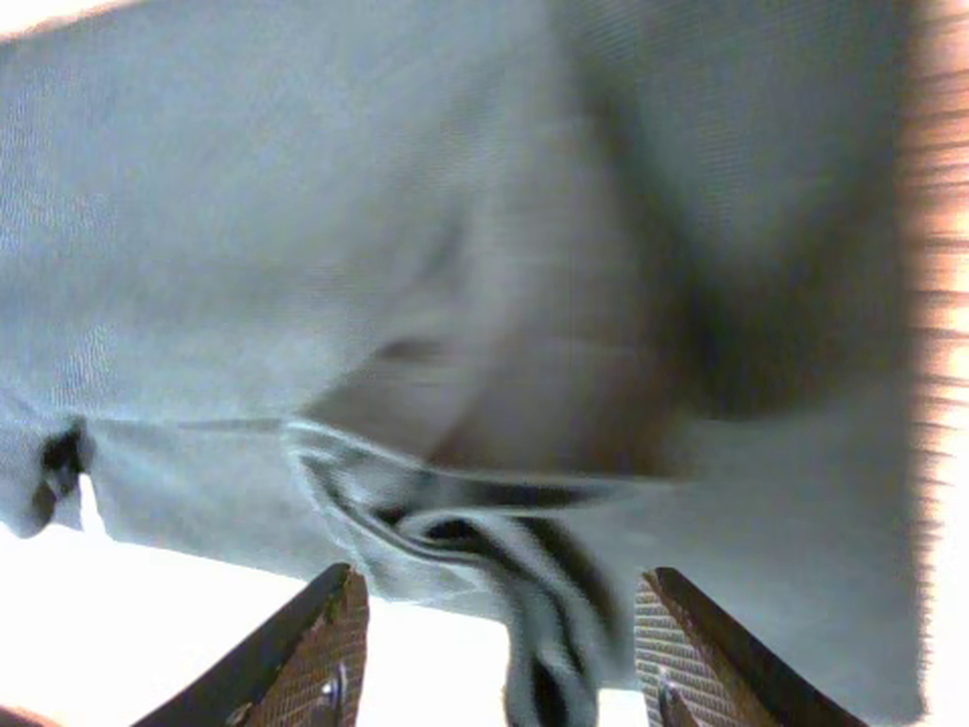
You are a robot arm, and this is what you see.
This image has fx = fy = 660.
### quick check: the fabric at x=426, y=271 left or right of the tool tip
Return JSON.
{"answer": "left"}

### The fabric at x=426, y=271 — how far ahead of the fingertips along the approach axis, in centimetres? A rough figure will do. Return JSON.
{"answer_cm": 7}

